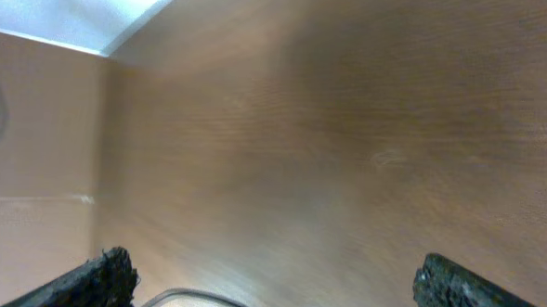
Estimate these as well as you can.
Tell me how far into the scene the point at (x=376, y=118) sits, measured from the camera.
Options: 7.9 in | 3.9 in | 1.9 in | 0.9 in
7.9 in
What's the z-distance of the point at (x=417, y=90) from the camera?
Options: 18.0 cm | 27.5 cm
18.0 cm
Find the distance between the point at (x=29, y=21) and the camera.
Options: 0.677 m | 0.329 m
0.677 m
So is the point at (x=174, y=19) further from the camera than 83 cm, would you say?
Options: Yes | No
No
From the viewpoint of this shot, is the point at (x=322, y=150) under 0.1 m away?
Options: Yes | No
No
